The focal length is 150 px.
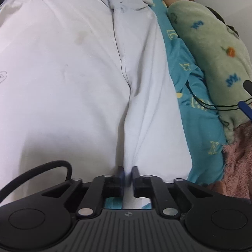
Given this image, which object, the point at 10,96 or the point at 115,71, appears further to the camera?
the point at 115,71

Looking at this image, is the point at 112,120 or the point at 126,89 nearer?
the point at 112,120

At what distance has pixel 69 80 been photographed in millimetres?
173

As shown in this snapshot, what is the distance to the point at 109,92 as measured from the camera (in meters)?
0.19

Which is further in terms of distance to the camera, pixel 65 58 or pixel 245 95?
pixel 245 95

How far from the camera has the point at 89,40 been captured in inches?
8.12

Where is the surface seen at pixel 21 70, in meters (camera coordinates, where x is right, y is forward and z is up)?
(-0.134, 0.140, 0.074)

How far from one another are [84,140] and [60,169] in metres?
0.04

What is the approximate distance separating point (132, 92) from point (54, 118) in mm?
116

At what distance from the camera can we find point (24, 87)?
138 mm

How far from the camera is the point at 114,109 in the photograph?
190mm

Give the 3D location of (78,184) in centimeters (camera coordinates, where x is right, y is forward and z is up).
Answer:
(-3.2, 8.7, -3.8)

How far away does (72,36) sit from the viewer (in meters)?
0.19

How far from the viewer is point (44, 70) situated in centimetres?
15.6

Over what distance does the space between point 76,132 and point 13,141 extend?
7.6 cm

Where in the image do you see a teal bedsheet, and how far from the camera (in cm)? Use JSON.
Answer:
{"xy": [199, 87], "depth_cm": 43.7}

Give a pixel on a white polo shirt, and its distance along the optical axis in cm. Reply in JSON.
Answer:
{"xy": [59, 87], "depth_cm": 16.4}

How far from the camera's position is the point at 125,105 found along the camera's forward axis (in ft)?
0.65

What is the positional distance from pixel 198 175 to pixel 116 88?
0.28 metres
